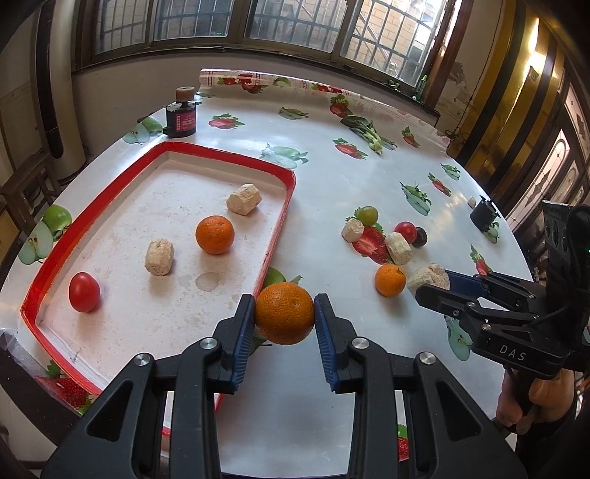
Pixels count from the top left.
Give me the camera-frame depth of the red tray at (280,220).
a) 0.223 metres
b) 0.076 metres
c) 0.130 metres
a)

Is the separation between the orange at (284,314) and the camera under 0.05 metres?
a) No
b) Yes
a)

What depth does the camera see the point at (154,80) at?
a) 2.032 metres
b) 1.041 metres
b)

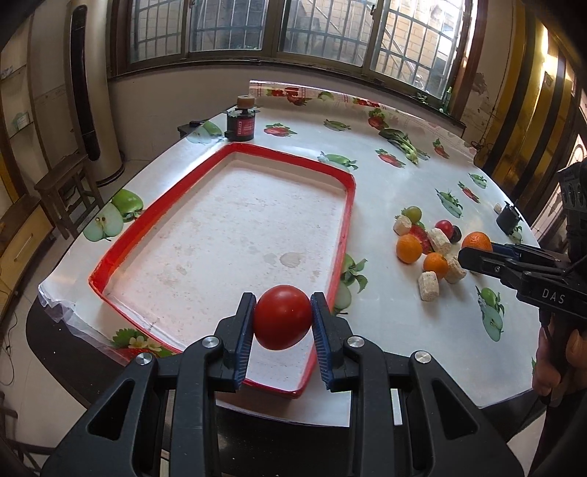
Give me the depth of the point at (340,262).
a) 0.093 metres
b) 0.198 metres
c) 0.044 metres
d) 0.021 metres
b)

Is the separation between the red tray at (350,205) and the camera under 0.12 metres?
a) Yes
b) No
b)

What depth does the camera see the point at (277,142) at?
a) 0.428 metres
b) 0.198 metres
a)

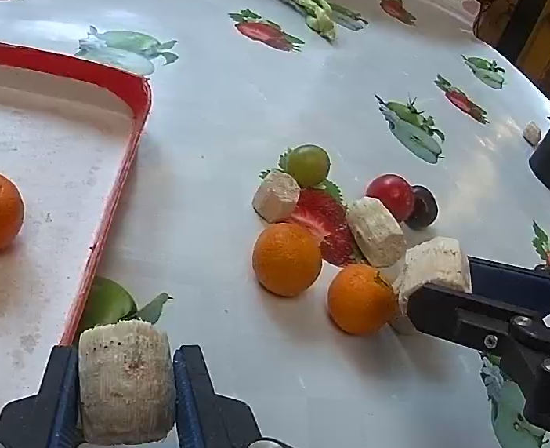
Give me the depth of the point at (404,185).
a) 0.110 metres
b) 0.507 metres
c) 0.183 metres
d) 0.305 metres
d)

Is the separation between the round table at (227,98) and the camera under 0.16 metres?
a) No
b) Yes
a)

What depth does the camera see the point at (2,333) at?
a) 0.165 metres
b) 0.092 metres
a)

